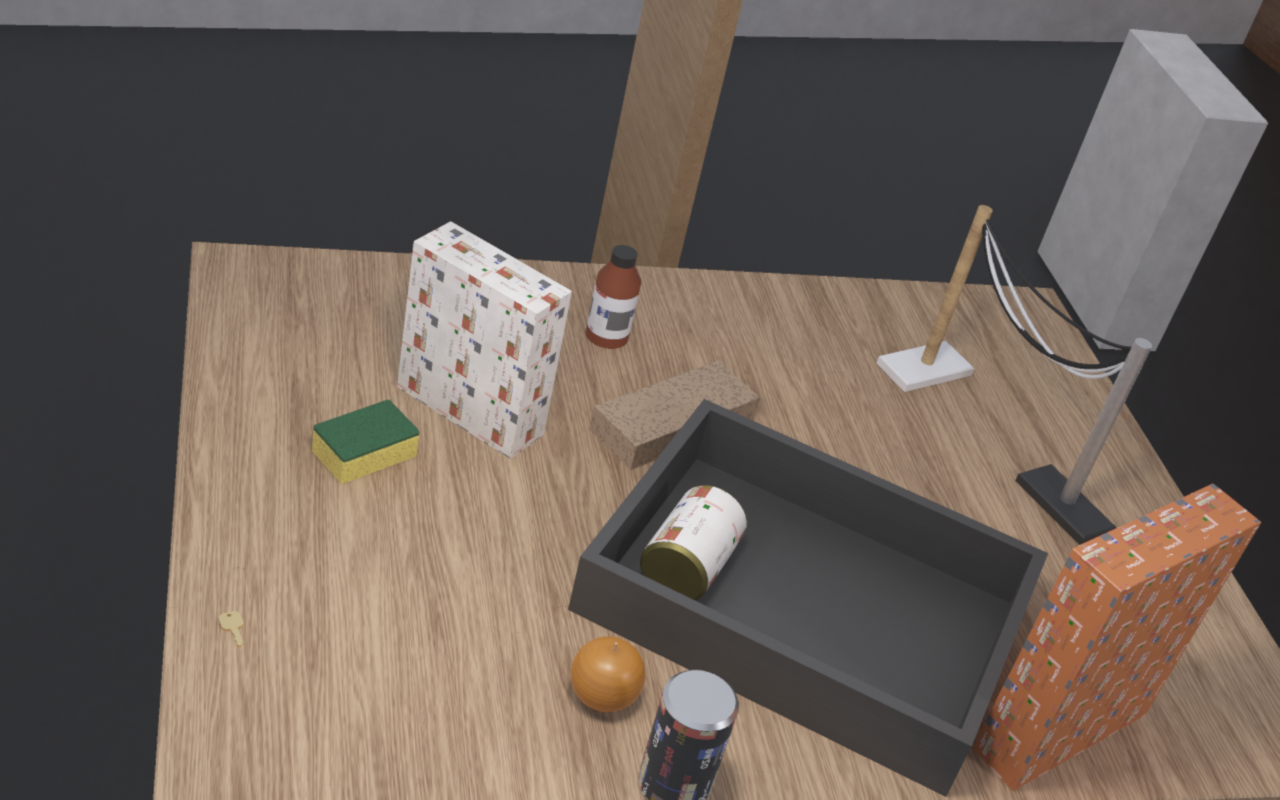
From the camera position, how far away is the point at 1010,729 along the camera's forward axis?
4.748ft

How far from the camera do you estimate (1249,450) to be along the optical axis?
11.555 ft

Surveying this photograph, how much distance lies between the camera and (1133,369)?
5.477 ft

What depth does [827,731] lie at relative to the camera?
1.469 meters

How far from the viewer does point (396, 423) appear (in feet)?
5.411

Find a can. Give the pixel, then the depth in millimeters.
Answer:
(695, 541), 1537 millimeters

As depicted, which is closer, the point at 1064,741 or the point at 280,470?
the point at 1064,741

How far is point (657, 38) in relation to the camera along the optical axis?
3053mm

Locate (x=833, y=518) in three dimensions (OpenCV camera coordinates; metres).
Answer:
(0.211, 0.130, 1.708)

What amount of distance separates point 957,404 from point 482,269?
653 millimetres

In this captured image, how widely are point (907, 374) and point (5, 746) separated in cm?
144.2

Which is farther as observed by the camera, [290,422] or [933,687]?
[290,422]

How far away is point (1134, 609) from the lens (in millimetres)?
1347

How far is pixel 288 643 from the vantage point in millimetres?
1441

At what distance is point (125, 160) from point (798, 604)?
2.505 m

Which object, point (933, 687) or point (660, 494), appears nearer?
point (933, 687)

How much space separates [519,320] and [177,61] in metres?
2.708

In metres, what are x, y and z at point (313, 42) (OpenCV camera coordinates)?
(-0.872, -0.955, 4.174)
